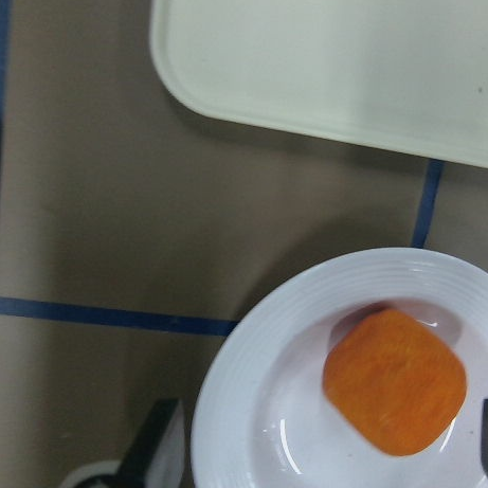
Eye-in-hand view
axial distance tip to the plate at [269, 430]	12 centimetres
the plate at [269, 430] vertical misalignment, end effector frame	down 7 centimetres
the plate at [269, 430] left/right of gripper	left
